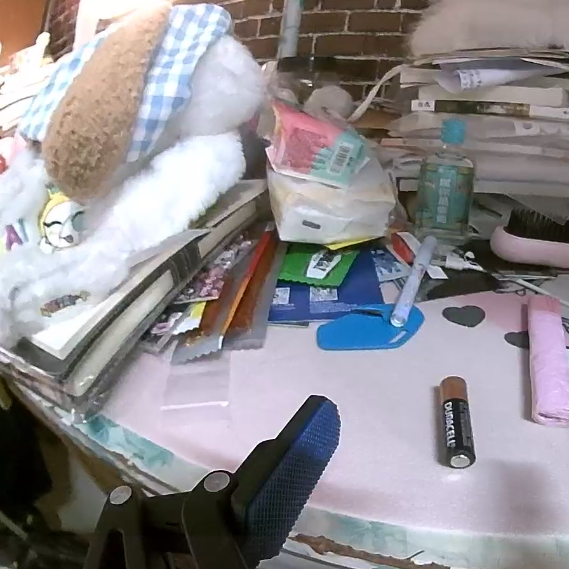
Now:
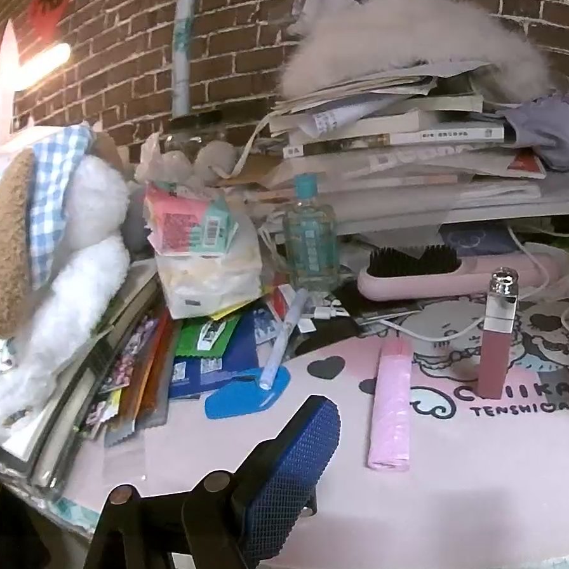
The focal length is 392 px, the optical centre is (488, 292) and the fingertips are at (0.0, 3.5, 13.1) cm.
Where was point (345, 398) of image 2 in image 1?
[489, 348]
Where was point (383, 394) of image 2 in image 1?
[541, 345]
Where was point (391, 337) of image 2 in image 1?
[533, 296]
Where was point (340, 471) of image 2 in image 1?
[499, 421]
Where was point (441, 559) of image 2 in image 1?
out of view
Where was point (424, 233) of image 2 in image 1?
[558, 206]
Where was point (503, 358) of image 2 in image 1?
out of view
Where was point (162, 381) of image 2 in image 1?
[261, 301]
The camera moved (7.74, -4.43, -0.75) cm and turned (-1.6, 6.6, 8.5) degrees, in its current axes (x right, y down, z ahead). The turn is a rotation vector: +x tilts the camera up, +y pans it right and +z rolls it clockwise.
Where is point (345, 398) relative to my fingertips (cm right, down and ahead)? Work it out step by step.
Match in image 1: (489, 348)
Lens distortion: too large to triangulate
Depth ≈ 25.0 cm
Right of the camera ≈ -9.9 cm
Down from the camera ≈ 7.3 cm
Offset = (right, down, depth) - fingertips = (-9.9, 7.3, 25.0) - (0.0, 3.5, 13.1) = (-9.9, 3.8, 11.9) cm
Between the fingers? no
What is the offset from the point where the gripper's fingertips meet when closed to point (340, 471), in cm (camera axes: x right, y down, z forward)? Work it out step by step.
Match in image 1: (499, 421)
Lens distortion: too large to triangulate
Depth ≈ 20.0 cm
Right of the camera ≈ -8.7 cm
Down from the camera ≈ 10.4 cm
Offset = (right, down, depth) - fingertips = (-8.7, 10.4, 20.0) - (0.0, 3.5, 13.1) = (-8.7, 6.9, 6.9) cm
Between the fingers? no
